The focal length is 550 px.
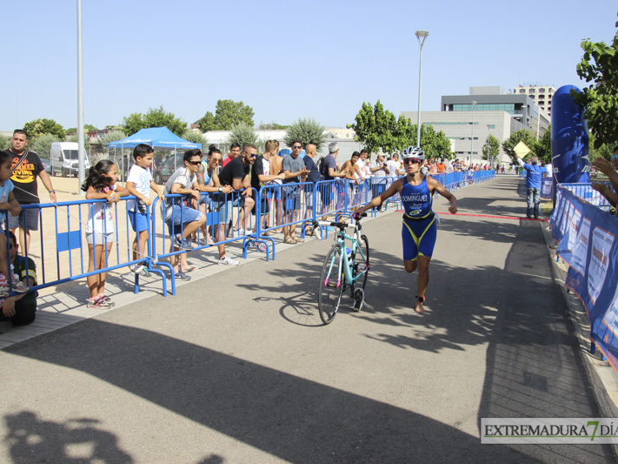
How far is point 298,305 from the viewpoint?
687 centimetres

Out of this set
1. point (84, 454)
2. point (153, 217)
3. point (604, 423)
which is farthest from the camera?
point (153, 217)

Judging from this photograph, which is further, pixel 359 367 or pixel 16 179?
pixel 16 179

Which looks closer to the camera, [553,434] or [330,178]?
[553,434]

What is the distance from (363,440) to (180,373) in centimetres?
177

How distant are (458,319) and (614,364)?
2085 mm

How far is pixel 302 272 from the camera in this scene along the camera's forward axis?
28.7 ft

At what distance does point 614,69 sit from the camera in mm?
9618

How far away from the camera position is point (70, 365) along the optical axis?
476 cm

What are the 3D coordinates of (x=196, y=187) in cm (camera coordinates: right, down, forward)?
(-176, -69, 856)

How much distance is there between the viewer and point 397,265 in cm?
968

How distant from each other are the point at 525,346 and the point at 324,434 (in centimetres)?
280

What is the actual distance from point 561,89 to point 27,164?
13.2m

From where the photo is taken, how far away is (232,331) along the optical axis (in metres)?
5.80

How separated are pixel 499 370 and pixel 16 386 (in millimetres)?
4056

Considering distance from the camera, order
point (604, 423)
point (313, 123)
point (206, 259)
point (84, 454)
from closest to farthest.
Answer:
point (84, 454) → point (604, 423) → point (206, 259) → point (313, 123)

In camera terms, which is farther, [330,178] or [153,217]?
[330,178]

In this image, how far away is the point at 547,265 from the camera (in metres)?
9.99

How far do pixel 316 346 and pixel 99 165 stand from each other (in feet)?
11.3

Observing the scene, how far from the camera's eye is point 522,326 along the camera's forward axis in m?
6.22

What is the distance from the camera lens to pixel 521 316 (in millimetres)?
6636

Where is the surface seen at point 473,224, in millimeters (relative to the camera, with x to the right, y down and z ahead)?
(4769, -228, 15957)

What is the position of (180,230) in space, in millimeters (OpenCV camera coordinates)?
(-1933, -26, 8218)
